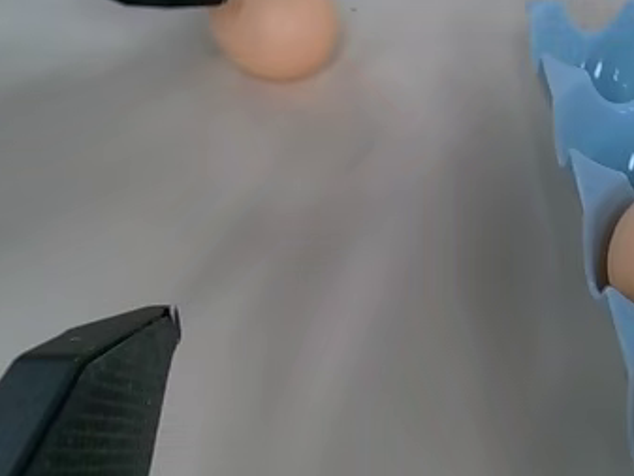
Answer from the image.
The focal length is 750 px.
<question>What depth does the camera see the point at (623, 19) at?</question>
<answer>About 23.8 cm from the camera.</answer>
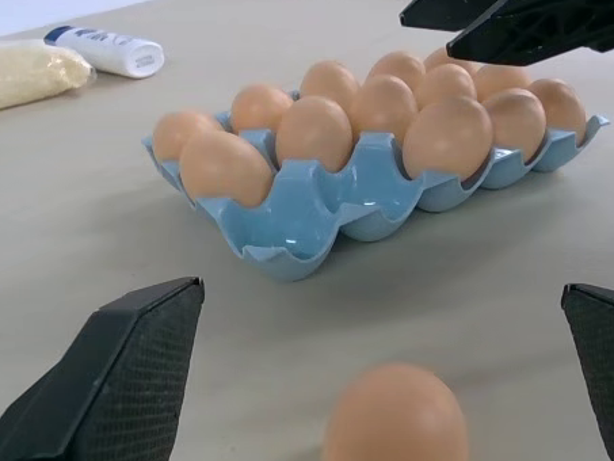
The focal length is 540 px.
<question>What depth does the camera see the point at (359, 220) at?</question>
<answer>About 23.3 cm from the camera.</answer>
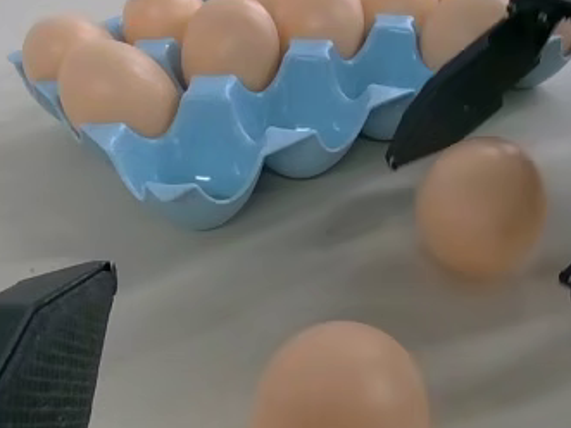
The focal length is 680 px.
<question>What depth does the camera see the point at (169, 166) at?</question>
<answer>About 23.8 cm from the camera.</answer>
